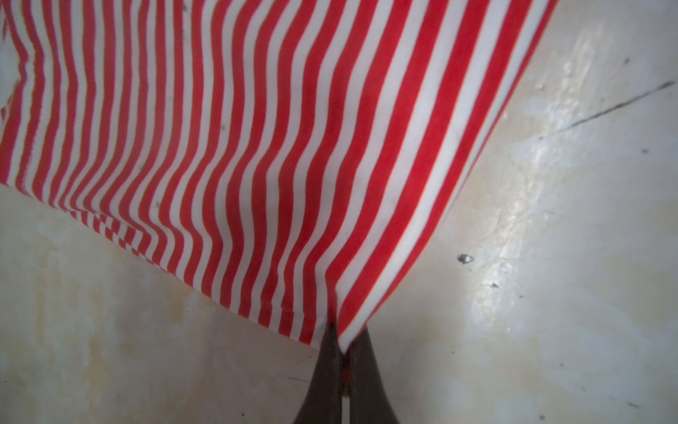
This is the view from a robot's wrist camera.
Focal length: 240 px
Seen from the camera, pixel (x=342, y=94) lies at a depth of 8 centimetres.
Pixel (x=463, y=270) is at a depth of 9 centimetres.
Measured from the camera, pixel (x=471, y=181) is 8 centimetres away.
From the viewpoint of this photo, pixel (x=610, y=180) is 7 centimetres away.
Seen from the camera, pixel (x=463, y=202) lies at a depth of 8 centimetres.
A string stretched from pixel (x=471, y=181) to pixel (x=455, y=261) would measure 3 centimetres.
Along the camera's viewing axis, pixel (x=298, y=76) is 9 centimetres out.
